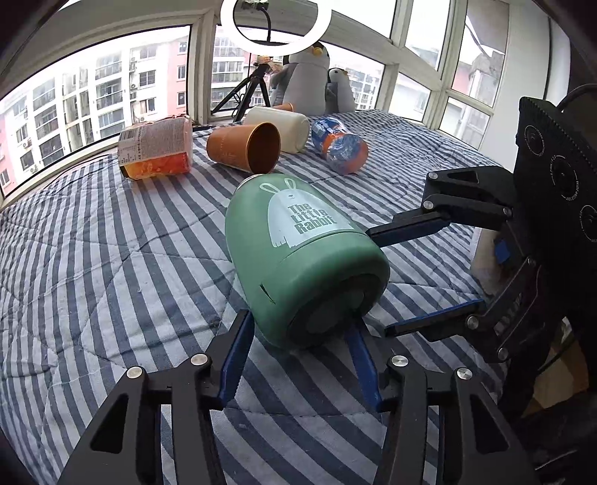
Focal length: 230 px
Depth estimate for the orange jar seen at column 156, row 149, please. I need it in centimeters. 21.7 cm
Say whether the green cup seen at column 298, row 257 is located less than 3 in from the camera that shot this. No
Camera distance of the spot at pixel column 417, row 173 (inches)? 15.5 in
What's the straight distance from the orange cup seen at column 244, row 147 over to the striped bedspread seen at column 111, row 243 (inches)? 7.0 in
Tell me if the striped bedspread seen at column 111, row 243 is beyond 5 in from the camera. Yes
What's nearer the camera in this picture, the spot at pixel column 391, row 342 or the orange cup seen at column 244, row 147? The spot at pixel column 391, row 342
